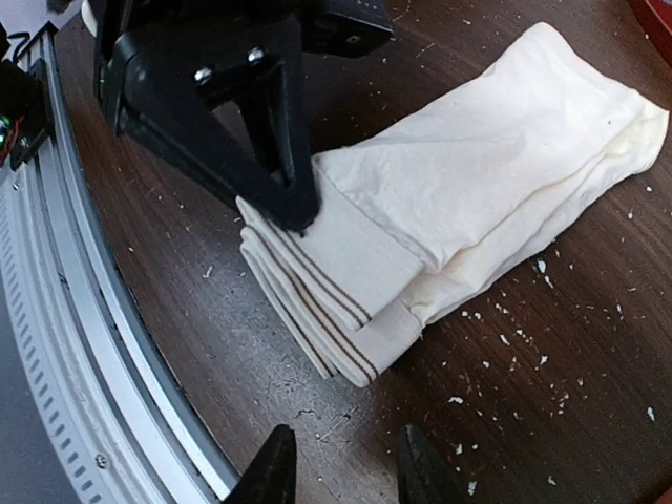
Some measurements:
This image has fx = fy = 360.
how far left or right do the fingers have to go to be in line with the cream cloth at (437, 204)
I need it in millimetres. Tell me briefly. About 39 millimetres to the right, I think.
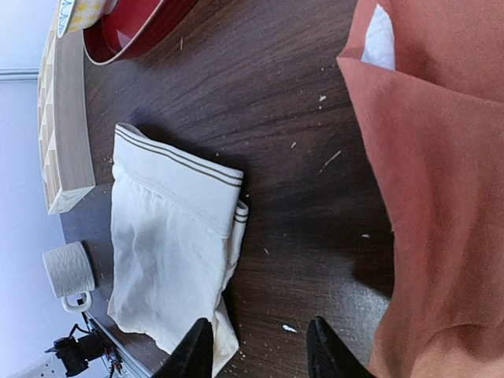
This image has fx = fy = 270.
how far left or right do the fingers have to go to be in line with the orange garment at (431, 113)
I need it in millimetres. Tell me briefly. About 49 millimetres to the right, I think.
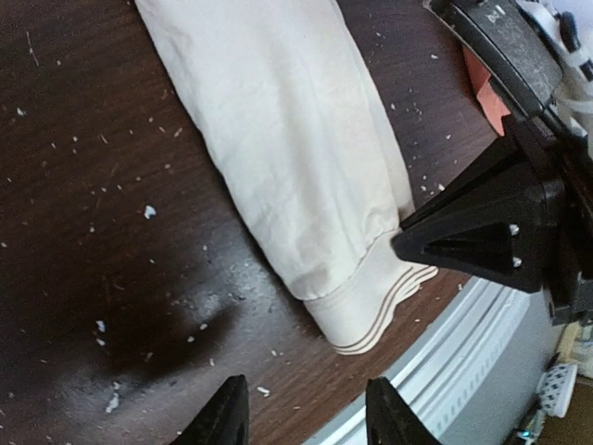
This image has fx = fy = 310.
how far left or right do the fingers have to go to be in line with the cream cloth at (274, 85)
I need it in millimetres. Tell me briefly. About 15 millimetres to the left, I think.
